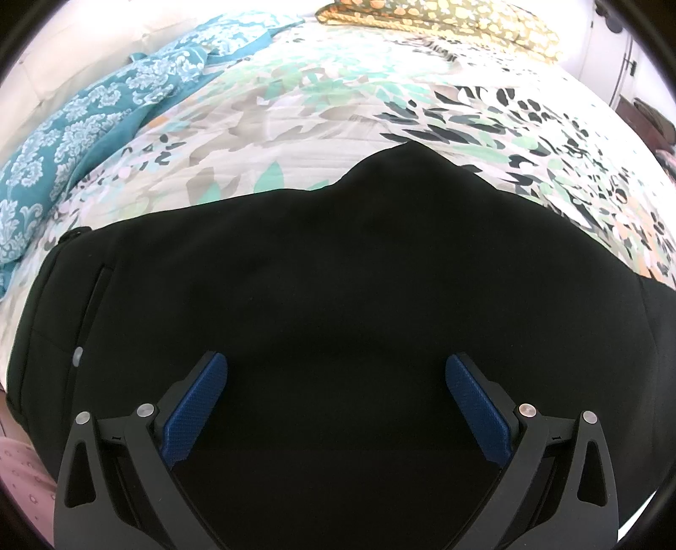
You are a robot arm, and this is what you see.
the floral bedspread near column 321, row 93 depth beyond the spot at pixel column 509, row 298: 169mm
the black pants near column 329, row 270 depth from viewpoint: 119mm
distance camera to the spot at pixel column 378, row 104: 254mm
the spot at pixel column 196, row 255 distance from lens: 127mm
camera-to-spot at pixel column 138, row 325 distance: 111mm
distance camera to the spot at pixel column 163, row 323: 112mm
